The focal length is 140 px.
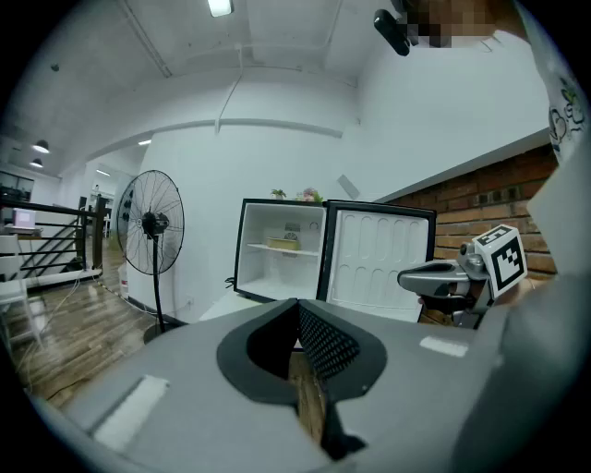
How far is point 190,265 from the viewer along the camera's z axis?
105.1 cm

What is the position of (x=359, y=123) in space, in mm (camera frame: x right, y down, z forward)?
(646, -1141, 1144)

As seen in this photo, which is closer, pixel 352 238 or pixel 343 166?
pixel 352 238

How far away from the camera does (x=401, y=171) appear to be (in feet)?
2.24

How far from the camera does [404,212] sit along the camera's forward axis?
1.388ft

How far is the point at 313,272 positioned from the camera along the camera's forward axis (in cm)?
74.5

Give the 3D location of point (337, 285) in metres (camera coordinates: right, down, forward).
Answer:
(0.145, 0.188, 0.472)

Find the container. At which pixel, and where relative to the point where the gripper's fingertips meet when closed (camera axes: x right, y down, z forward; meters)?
[284,243], offset (-0.065, -0.008, 0.544)

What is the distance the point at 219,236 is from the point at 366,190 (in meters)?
1.27

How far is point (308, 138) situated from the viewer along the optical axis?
3.802 feet

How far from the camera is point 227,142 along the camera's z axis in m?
1.09

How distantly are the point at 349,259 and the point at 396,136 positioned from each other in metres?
0.89

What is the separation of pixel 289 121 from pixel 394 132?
0.90 metres

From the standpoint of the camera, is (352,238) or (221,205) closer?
(352,238)

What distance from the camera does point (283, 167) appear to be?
113.6 cm

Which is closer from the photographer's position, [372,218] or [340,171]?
[372,218]

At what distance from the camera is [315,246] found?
75.3 cm

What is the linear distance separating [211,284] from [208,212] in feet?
2.03
